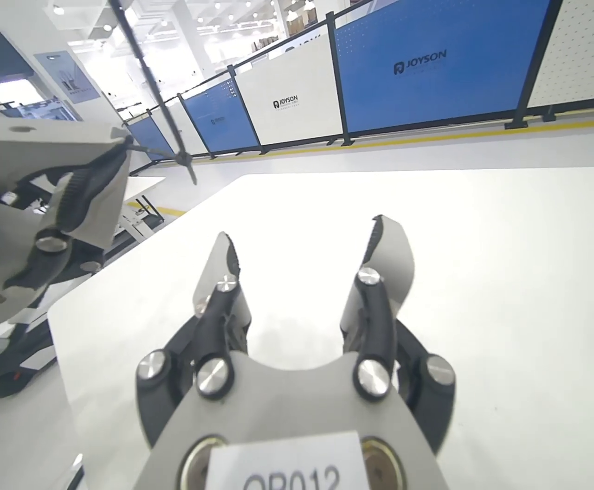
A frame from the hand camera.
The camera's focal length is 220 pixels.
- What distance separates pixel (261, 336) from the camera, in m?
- In camera coordinates, pixel (261, 336) has a depth of 0.242m.
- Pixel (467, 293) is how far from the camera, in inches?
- The estimated depth of pixel (467, 293) from the camera is 8.5in.
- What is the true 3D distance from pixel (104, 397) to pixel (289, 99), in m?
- The direct distance between pixel (104, 397) and pixel (289, 99) works out to 2.830m.
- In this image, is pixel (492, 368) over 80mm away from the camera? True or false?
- true
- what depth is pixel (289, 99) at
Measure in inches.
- From the viewpoint of this photo, pixel (289, 99) is 96.3in away.
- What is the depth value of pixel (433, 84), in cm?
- Pixel (433, 84) is at a depth of 173.0cm.
